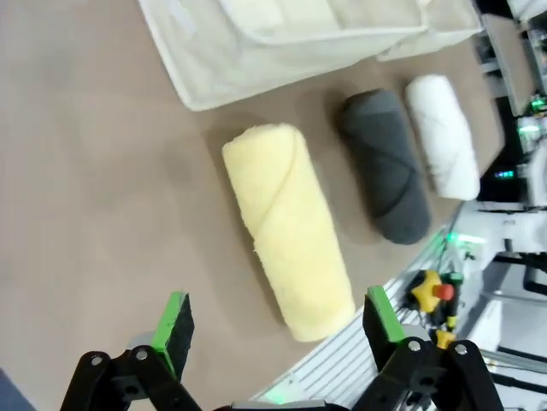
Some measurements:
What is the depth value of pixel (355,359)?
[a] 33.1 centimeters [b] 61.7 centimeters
b
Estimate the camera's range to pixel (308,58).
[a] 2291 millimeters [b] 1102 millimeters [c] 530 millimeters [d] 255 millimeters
d
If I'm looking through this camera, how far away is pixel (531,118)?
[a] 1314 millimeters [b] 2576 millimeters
a
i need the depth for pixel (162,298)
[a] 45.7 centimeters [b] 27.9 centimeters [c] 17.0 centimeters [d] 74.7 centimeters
b
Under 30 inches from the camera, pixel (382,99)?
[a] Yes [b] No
a
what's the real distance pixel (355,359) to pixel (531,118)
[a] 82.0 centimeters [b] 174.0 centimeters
b
